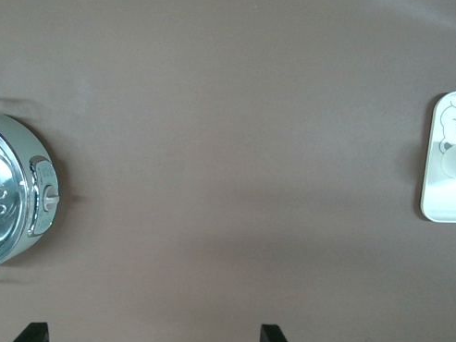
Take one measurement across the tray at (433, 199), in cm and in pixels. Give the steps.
True size ≈ 21.7 cm
Opposite edges: (444, 95), (444, 222)
Size in pixels = 222 − 95 = 127 px
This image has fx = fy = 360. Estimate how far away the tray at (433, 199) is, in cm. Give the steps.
Depth = focal length × true size / size in pixels = 360 × 21.7 / 127 = 61.5 cm
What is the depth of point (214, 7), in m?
0.578
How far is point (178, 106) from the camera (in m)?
0.602
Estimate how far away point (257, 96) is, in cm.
60.0
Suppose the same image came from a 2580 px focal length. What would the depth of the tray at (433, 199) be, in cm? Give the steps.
Depth = focal length × true size / size in pixels = 2580 × 21.7 / 127 = 440.8 cm
